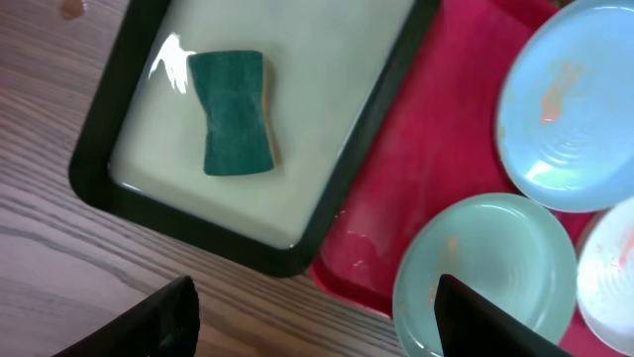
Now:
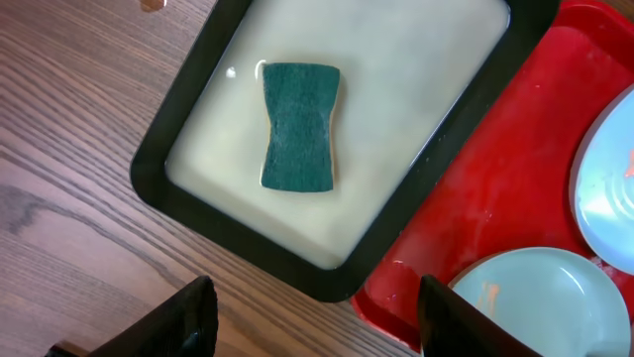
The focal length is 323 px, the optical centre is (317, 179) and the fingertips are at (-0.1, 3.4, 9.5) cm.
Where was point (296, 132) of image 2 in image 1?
[230, 118]
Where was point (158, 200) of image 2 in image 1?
[104, 203]
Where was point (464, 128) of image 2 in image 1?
[387, 93]
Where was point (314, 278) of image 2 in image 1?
[272, 258]
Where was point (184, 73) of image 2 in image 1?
[109, 73]
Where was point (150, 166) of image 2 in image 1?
[89, 168]
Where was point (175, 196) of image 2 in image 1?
[122, 197]
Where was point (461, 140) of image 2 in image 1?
[387, 104]
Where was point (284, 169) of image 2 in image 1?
[224, 155]
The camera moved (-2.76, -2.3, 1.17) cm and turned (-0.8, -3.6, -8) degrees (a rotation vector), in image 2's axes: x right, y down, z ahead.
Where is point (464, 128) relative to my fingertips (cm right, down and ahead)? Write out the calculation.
Same point in image 1: (387, 93)
Lens distortion: small
Without the rotation = (387, 93) rotated by (0.8, 3.6, 8) degrees = (421, 99)
Disparity in x = 421 - 464 = -43 px
Pixels from centre = 421 - 317 = 104 px
Depth = (focal length × move right - pixels from centre × move ahead) / disparity = (323 × (-2.76) - 104 × 1.17) / (-43) = (-891.48 - 121.68) / (-43) = -1013.16 / (-43) = 23.6 cm
Right of the camera = (x - centre x) × depth / focal length = (464 - 317) × 23.6 / 323 = 10.7 cm
Down from the camera = (y - centre y) × depth / focal length = (128 - 179) × 23.6 / 323 = -3.7 cm
From the fingertips = (right, down, depth) - fingertips = (10.7, -3.7, 23.6) - (-0.1, 3.4, 9.5) = (10.8, -7.1, 14.1) cm
Between the fingers? no
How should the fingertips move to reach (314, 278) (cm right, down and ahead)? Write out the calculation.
Same point in image 1: (272, 258)
Lens distortion: small
Without the rotation = (272, 258) rotated by (0.8, 3.6, 8) degrees = (282, 247)
Disparity in x = 282 - 314 = -32 px
Pixels from centre = 282 - 317 = -35 px
Depth = (focal length × move right - pixels from centre × move ahead) / disparity = (323 × (-2.76) - (-35) × 1.17) / (-32) = (-891.48 - (-40.95)) / (-32) = -850.53 / (-32) = 26.6 cm
Right of the camera = (x - centre x) × depth / focal length = (314 - 317) × 26.6 / 323 = -0.2 cm
Down from the camera = (y - centre y) × depth / focal length = (278 - 179) × 26.6 / 323 = 8.2 cm
From the fingertips = (right, down, depth) - fingertips = (-0.2, 8.2, 26.6) - (-0.1, 3.4, 9.5) = (-0.1, 4.8, 17.1) cm
Between the fingers? no
